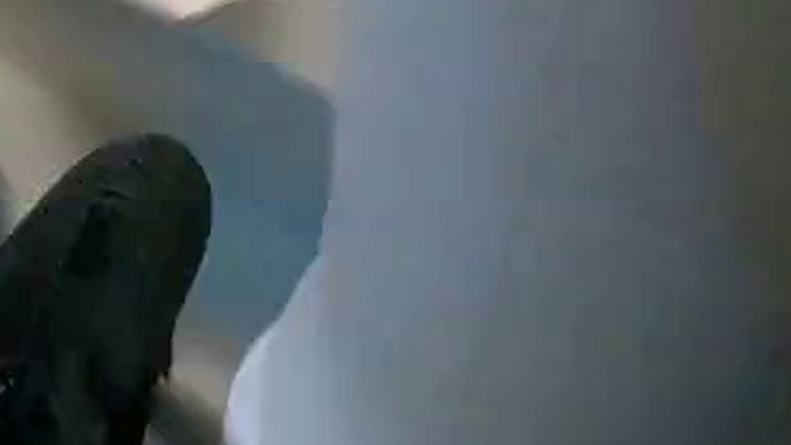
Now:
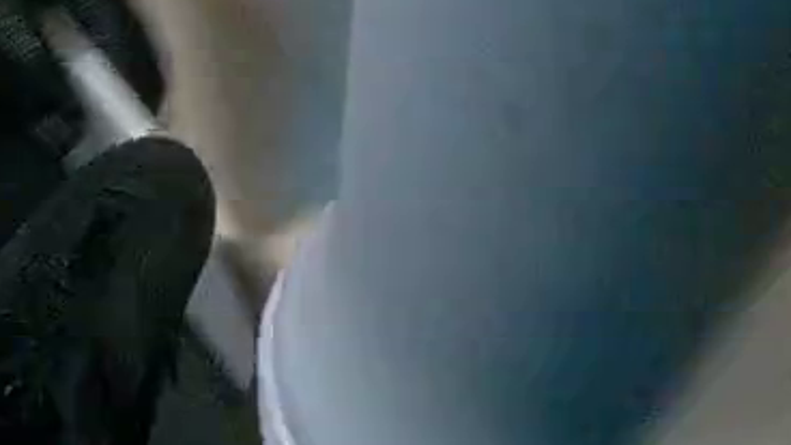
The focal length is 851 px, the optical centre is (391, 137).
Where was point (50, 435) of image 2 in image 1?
on the gripper
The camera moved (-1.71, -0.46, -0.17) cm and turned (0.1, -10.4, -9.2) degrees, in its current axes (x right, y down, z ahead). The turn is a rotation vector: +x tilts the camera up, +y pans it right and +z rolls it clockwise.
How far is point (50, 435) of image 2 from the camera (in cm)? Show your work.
Match in image 1: it moves with the camera, so can't triangulate
Estimated depth ≈ 6.0 cm
